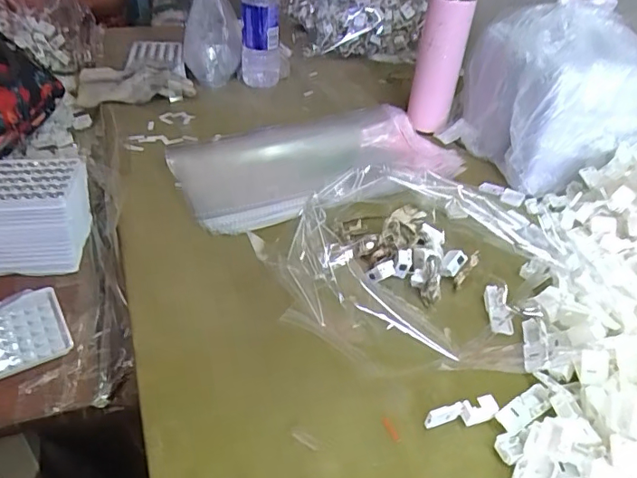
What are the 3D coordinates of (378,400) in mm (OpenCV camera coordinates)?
(47, 127, 404)

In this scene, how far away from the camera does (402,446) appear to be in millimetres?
375

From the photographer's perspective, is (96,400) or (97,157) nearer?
(96,400)

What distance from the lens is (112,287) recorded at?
53.2cm

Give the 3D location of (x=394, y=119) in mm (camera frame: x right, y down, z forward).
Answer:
(112, -176, 764)

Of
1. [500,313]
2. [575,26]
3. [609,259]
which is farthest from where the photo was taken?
[575,26]

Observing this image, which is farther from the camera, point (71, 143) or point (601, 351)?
point (71, 143)

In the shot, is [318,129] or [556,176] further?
[318,129]

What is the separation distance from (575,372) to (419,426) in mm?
142

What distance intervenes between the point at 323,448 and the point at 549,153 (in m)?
0.449

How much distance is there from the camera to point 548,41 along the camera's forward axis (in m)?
0.605

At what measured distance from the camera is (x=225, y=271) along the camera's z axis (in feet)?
1.652

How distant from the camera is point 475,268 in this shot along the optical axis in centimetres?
52.7

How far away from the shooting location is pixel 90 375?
0.452 m

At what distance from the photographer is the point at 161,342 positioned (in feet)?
1.437

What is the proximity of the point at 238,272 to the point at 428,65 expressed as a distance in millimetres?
424

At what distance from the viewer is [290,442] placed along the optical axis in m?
0.368

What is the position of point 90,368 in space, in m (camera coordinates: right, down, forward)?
(-0.202, 0.114, 0.457)

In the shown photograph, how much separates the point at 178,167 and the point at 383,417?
0.417 m

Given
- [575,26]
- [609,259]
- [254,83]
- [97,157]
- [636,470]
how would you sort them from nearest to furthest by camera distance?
1. [636,470]
2. [609,259]
3. [575,26]
4. [97,157]
5. [254,83]

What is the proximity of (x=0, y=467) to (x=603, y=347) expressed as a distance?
1.913 feet

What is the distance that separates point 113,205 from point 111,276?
0.091 meters

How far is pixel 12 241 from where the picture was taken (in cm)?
52.0
